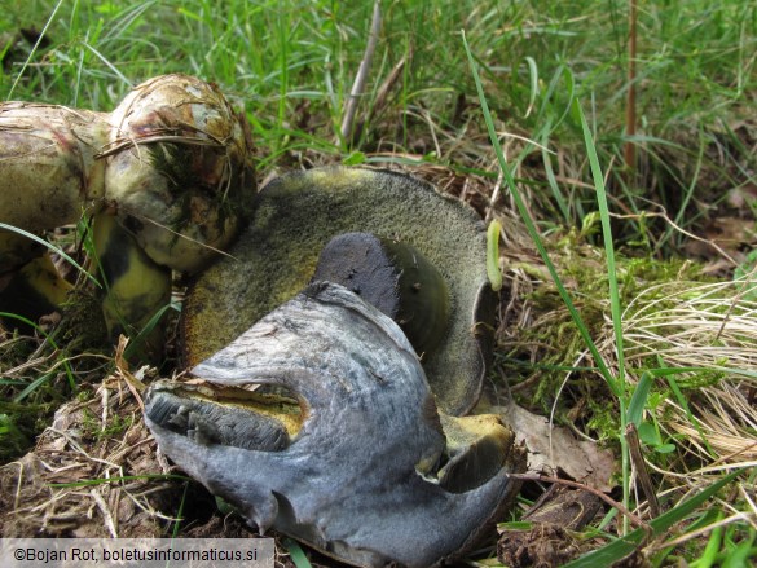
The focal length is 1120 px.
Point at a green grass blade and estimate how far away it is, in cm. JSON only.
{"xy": [532, 227], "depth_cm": 32.9}
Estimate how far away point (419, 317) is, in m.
0.358
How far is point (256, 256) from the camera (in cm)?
39.1
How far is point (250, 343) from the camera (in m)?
0.335
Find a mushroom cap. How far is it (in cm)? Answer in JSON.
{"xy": [309, 232], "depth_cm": 39.7}
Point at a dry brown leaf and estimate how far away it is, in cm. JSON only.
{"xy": [558, 448], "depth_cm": 36.9}
